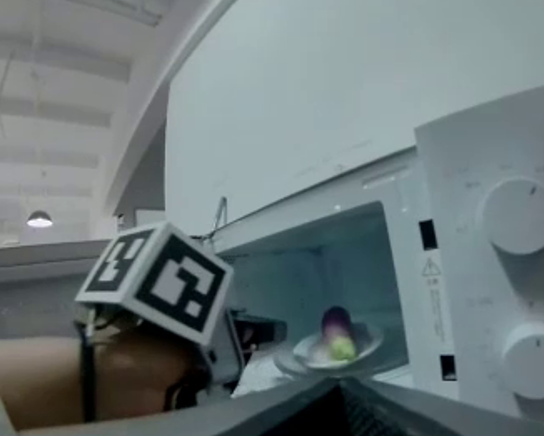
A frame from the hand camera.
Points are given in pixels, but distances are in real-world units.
Could you work out the distance between the spot at pixel <464, 199> and the spot at pixel <418, 102>? A rough figure will do.
49 cm.
Is the distance from the camera to the spot at pixel <159, 166> smaller than the distance from the camera to the spot at pixel <464, 199>?
No.
How far are the spot at pixel <438, 167> and the spot at pixel <249, 65> from each other? A rough figure will do.
111 cm.
What distance is the spot at pixel <438, 167> from the camera at? A rough figure will do.
12 cm.
Which is the more faraway one, the spot at pixel <249, 65> or the spot at pixel <192, 196>?
The spot at pixel <192, 196>.
Check whether the spot at pixel <154, 201> lies at a greater depth than the spot at pixel <418, 102>.
Yes.
how far apart the spot at pixel <159, 166> and the spot at pixel <154, 201>
A rough figure will do.
150 cm.
